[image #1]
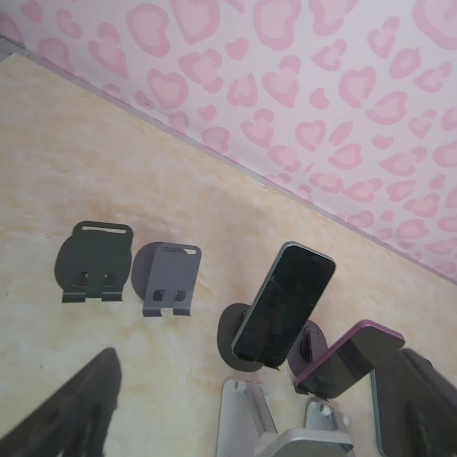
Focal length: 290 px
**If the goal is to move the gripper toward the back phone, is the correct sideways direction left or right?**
Right

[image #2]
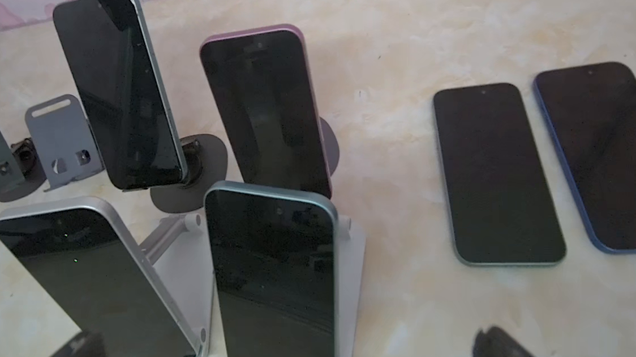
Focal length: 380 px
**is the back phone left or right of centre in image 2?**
Right

